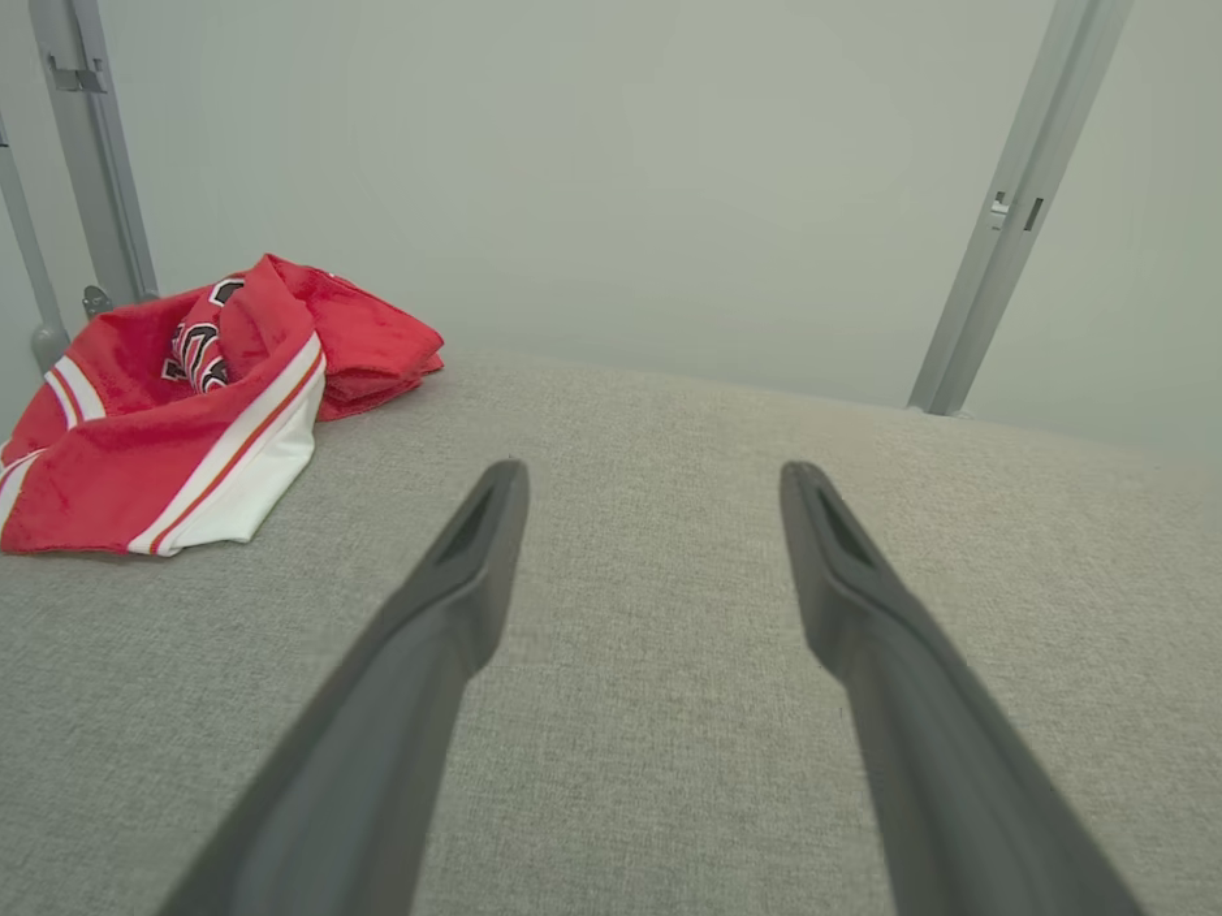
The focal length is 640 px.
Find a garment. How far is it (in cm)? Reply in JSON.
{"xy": [156, 450], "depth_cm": 29.3}
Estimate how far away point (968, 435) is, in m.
0.453
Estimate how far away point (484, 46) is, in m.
0.634
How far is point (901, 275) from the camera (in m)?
0.719
